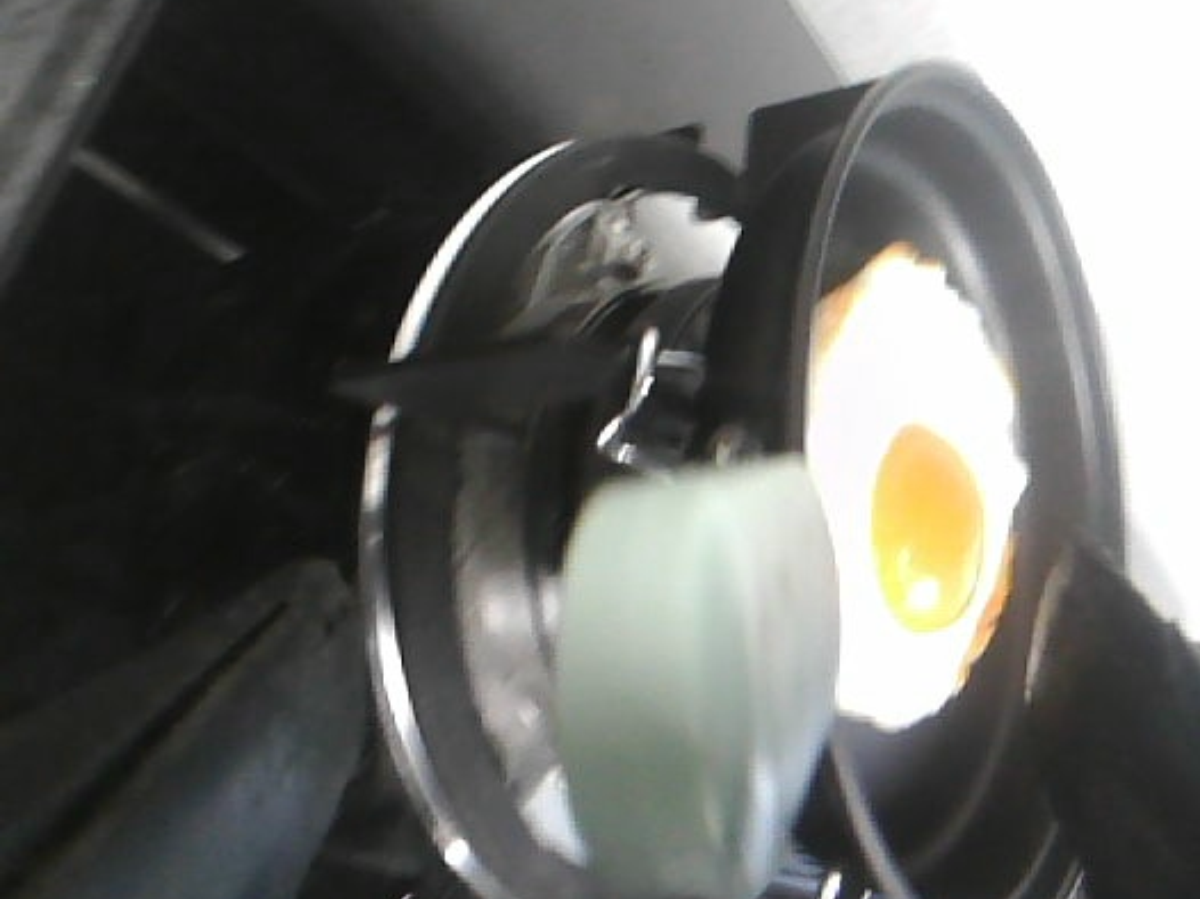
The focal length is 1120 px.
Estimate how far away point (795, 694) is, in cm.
10.6
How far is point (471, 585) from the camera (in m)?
0.21
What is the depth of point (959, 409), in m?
0.24
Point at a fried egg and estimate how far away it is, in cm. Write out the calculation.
Position in the image: (920, 475)
Endpoints: (889, 248), (946, 701)
Apparent size = √((946 − 889)² + (701 − 248)²) = 457 px
Actual size ≈ 9.5 cm
Depth = focal length × actual size ÷ apparent size = 1120 × 9.5 ÷ 457 = 23.3 cm
